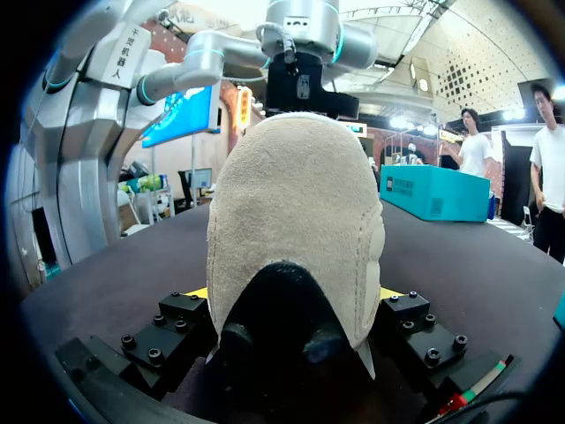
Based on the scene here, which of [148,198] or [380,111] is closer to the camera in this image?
[148,198]

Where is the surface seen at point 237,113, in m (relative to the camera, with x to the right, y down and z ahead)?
(-1.573, -2.828, 4.340)

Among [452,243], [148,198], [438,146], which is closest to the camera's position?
[452,243]

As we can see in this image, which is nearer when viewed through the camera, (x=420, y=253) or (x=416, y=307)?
(x=416, y=307)

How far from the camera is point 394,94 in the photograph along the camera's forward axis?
4.35 m

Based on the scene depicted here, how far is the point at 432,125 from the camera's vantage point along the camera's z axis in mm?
4410

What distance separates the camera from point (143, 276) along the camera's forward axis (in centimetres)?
15.2

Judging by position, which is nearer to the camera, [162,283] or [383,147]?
[162,283]

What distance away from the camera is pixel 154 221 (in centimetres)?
162.7

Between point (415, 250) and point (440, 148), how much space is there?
21.116 feet

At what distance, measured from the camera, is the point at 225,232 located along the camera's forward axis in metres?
0.06

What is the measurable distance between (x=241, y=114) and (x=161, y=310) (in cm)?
534.9

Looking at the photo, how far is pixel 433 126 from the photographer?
14.345 feet

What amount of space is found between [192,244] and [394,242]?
31.6 cm

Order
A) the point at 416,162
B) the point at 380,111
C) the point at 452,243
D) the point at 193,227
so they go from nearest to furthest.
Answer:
the point at 452,243
the point at 193,227
the point at 416,162
the point at 380,111

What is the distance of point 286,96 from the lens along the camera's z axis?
0.18 m

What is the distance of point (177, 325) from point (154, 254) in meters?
0.21

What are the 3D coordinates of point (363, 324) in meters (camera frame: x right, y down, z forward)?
(0.026, 0.040, 0.058)

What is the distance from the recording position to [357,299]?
0.06m

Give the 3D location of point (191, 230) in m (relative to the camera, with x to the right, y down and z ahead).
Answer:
(-0.193, 0.025, 0.309)

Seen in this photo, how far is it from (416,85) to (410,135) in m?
1.84

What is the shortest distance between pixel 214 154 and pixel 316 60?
4.34m

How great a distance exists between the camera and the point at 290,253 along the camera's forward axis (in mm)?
55
